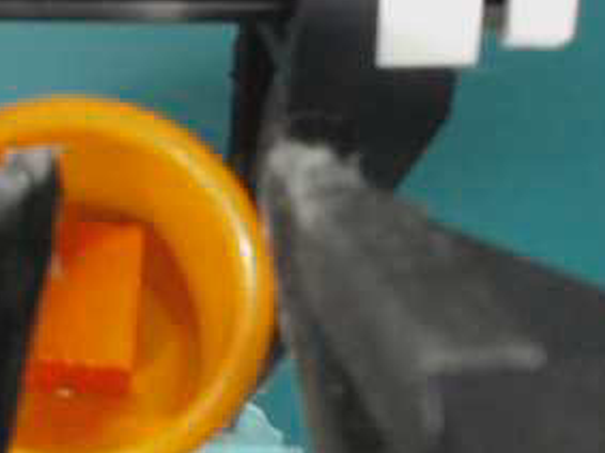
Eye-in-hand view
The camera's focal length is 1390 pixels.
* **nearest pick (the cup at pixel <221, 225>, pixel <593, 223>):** the cup at pixel <221, 225>
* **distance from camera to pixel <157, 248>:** 21.6 cm
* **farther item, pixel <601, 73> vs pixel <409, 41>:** pixel <601, 73>
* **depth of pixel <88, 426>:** 19.6 cm
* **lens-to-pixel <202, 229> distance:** 20.5 cm
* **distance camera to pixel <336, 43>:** 18.5 cm
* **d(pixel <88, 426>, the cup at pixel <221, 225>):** 3.4 cm
